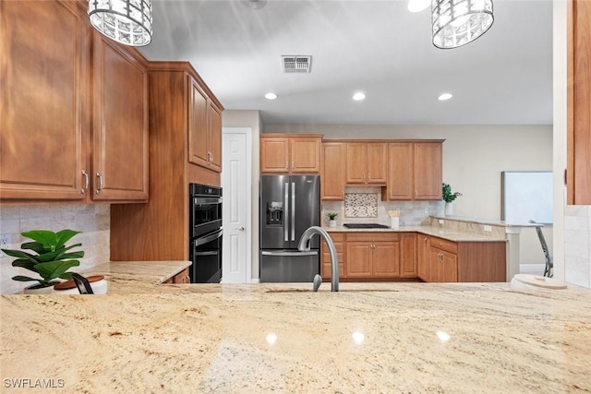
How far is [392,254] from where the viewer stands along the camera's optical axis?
13.0 feet

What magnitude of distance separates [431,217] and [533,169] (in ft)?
7.14

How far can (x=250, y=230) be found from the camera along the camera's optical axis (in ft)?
12.8

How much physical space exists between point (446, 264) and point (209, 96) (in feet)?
10.3

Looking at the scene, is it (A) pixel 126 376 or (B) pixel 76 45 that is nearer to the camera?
(A) pixel 126 376

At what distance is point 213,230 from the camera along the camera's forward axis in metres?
2.39

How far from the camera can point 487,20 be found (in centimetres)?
116

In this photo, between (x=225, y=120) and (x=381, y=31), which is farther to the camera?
(x=225, y=120)

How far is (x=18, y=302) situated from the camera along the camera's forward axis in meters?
0.60

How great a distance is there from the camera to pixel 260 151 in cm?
400

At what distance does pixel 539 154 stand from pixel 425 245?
3170mm

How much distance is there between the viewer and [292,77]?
111 inches

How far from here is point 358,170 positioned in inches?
169

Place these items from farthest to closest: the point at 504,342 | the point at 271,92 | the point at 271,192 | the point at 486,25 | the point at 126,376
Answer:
1. the point at 271,192
2. the point at 271,92
3. the point at 486,25
4. the point at 504,342
5. the point at 126,376

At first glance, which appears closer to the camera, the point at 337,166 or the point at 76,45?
the point at 76,45

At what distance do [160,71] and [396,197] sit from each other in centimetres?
365

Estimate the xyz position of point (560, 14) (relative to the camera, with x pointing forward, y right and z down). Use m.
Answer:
(1.36, 1.35, -0.93)

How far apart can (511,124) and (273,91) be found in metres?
4.40

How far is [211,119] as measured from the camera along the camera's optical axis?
240 cm

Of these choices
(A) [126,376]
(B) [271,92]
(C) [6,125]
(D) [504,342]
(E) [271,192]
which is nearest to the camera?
(A) [126,376]

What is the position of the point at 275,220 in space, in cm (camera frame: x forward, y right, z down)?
(381, -28, 33)

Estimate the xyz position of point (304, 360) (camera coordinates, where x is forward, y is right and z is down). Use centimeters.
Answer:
(39, 1, 24)

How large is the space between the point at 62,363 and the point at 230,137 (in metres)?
3.78
